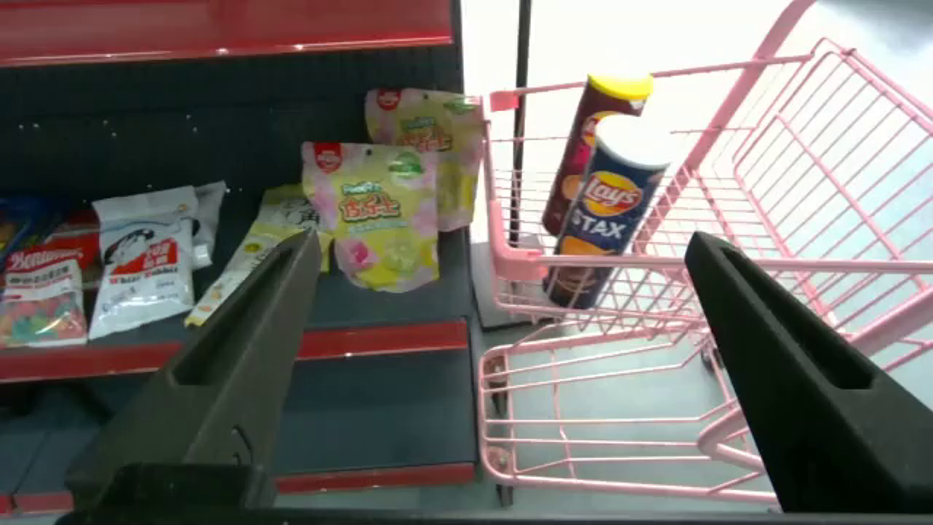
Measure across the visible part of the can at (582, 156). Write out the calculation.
True size ≈ 19.4 cm
Edge pixels: (546, 229), (623, 77)
Apparent size = √((623 - 546)² + (229 - 77)²) = 170 px
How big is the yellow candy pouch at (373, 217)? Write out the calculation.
True size ≈ 14.8 cm
Edge pixels: (322, 218), (437, 216)
Apparent size = √((437 - 322)² + (218 - 216)²) = 115 px
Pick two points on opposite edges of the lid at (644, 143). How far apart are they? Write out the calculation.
True size ≈ 6.6 cm
Edge pixels: (595, 131), (674, 151)
Apparent size = √((674 - 595)² + (151 - 131)²) = 81 px
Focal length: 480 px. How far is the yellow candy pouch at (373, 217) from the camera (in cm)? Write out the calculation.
Distance from the camera = focal length × true size / apparent size = 480 × 14.8 / 115 = 61.8 cm
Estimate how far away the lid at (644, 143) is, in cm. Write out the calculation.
Distance from the camera = focal length × true size / apparent size = 480 × 6.6 / 81 = 39.1 cm
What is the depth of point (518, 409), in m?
1.107
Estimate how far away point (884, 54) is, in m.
2.294
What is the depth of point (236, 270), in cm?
67.4
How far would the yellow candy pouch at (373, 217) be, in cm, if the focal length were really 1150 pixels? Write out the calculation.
Distance from the camera = focal length × true size / apparent size = 1150 × 14.8 / 115 = 148.0 cm
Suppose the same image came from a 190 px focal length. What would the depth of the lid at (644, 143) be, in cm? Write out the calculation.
Distance from the camera = focal length × true size / apparent size = 190 × 6.6 / 81 = 15.5 cm
